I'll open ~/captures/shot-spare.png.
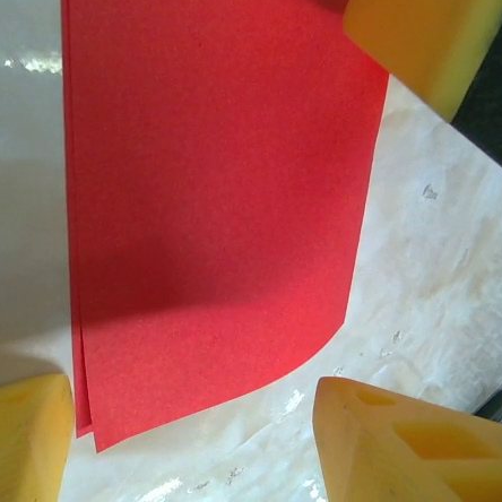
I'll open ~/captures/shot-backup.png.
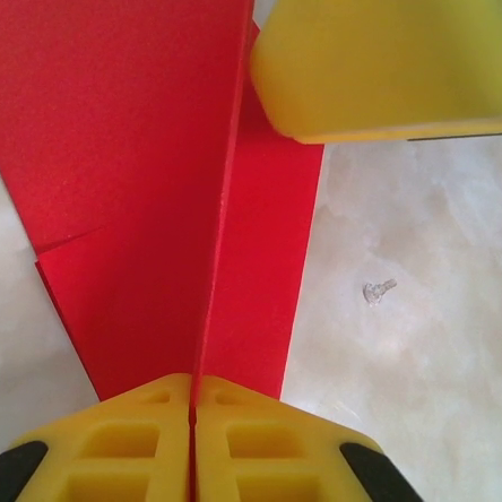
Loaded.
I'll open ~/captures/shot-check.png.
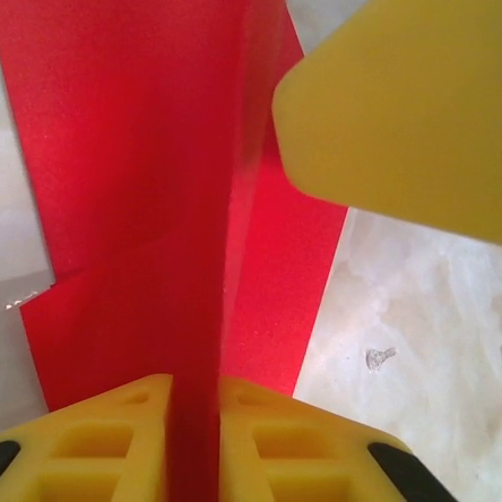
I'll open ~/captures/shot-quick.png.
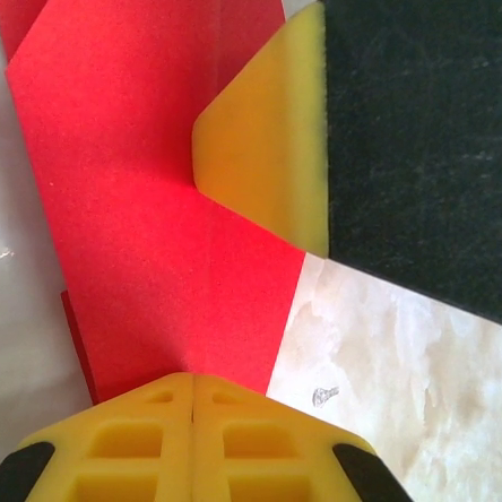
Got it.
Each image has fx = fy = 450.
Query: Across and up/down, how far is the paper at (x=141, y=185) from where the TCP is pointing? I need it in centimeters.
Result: 1.2 left / 3.9 up
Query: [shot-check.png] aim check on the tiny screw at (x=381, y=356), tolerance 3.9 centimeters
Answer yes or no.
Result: No
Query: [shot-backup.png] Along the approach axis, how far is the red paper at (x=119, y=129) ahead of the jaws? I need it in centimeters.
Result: 5.2
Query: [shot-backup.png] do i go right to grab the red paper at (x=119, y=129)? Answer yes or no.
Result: No
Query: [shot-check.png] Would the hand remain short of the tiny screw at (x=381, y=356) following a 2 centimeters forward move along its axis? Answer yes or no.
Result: Yes
